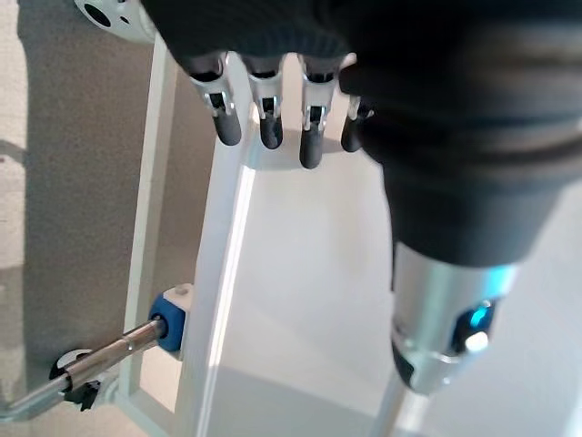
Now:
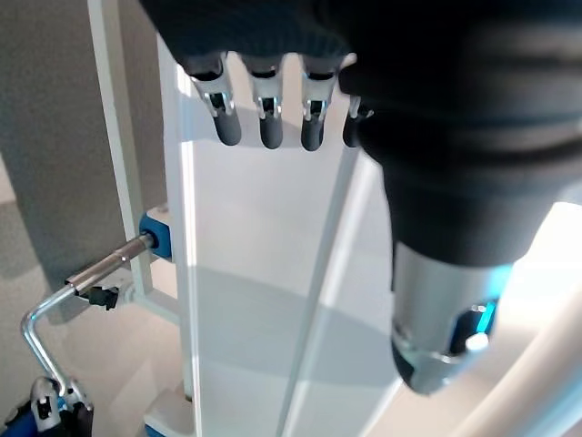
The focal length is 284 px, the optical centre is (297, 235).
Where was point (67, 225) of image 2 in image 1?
[66, 299]
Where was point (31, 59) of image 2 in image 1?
[81, 134]
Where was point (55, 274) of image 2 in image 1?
[35, 356]
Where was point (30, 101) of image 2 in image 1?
[69, 171]
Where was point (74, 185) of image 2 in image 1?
[87, 256]
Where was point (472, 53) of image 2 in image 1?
on the gripper
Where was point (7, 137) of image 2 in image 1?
[34, 202]
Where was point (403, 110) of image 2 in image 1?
on the gripper
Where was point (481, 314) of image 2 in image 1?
on the gripper
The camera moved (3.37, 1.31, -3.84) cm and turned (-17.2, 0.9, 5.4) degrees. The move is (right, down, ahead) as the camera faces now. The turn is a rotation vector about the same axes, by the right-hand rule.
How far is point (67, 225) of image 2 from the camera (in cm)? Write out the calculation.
Same point in image 1: (66, 299)
Lens distortion: small
With the camera's turn undone = (66, 299) rotated by (17.2, -0.9, -5.4) degrees = (69, 234)
Shift in y = 234 − 225 = 9 px, too small to triangulate
Depth ≈ 47.1 cm
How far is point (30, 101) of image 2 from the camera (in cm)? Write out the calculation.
Same point in image 1: (69, 171)
Lens distortion: small
With the camera's turn undone = (69, 171) rotated by (17.2, -0.9, -5.4) degrees = (25, 97)
Shift in x = 25 − 30 = -5 px, too small to triangulate
Depth ≈ 38.1 cm
